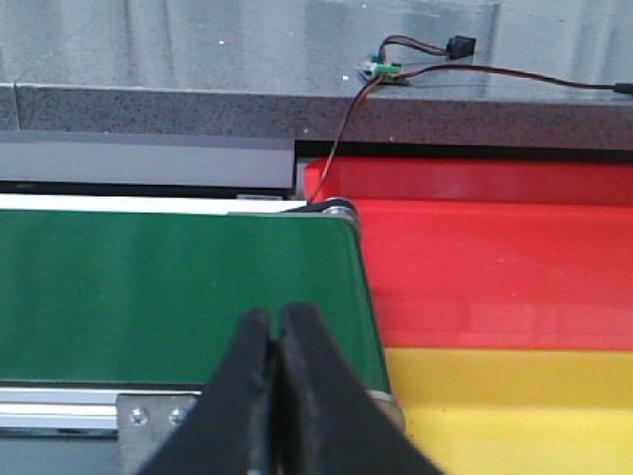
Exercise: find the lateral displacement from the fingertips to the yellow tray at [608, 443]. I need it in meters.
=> right 0.161
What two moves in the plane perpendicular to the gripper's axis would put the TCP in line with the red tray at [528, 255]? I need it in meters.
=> right 0.180, down 0.174
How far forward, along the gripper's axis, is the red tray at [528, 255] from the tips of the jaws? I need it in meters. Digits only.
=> 0.372
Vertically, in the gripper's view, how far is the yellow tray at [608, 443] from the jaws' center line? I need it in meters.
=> down 0.181
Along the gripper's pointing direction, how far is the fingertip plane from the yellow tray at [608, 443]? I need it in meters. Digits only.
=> 0.190
